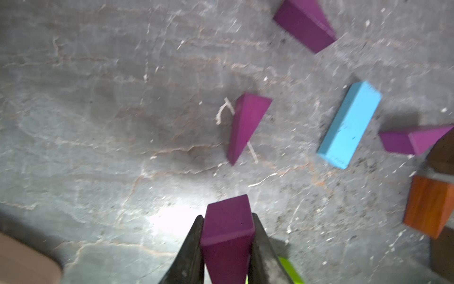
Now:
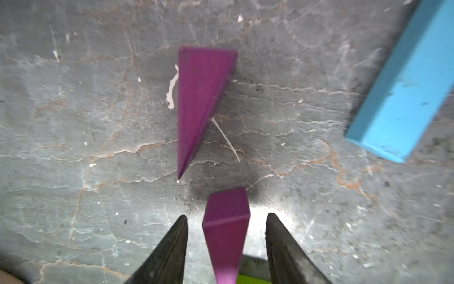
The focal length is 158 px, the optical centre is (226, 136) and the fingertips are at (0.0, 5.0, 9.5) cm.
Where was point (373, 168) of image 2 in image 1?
[331, 173]
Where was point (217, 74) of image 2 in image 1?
[261, 111]
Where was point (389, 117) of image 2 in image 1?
[338, 143]
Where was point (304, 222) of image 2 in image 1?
[293, 208]
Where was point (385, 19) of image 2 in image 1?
[335, 93]
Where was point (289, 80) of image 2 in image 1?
[288, 117]
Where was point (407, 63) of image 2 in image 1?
[345, 116]
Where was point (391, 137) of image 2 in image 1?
[339, 154]
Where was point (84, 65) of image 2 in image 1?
[164, 87]
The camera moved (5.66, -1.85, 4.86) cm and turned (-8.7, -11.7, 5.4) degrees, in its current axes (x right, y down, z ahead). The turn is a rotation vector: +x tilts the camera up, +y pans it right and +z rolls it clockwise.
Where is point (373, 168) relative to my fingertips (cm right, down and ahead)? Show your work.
In image 1: (331, 173)
Lens distortion: small
With the camera's turn undone = (331, 173) rotated by (8.7, 11.7, -5.4) degrees = (385, 140)
Disparity in y = 140 - 168 = -28 px
Pixels from centre = 140 - 136 = 4 px
Depth = (focal length * move down - pixels from centre * move ahead) / disparity = (158 * (-1.85) - 4 * 4.86) / (-28) = (-292.3 - 19.44) / (-28) = -311.74 / (-28) = 11.1 cm
Right of the camera: about 10.4 cm
Down from the camera: about 2.1 cm
Offset = (right, down, depth) - fingertips = (10.4, 2.1, 11.1) - (0.0, 5.0, 9.5) = (10.4, -2.9, 1.6) cm
Between the fingers? no
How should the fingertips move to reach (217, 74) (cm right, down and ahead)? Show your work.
In image 1: (261, 111)
Lens distortion: small
With the camera's turn undone = (261, 111) rotated by (8.7, 11.7, -5.4) degrees = (295, 78)
Disparity in x = 295 - 217 = 78 px
Pixels from centre = 295 - 226 = 69 px
Depth = (focal length * move right - pixels from centre * move ahead) / disparity = (158 * 5.66 - 69 * 4.86) / 78 = (894.28 - 335.34) / 78 = 558.94 / 78 = 7.2 cm
Right of the camera: about -0.4 cm
Down from the camera: about -2.6 cm
Offset = (right, down, depth) - fingertips = (-0.4, -2.6, 7.2) - (0.0, 5.0, 9.5) = (-0.4, -7.6, -2.3) cm
Between the fingers? no
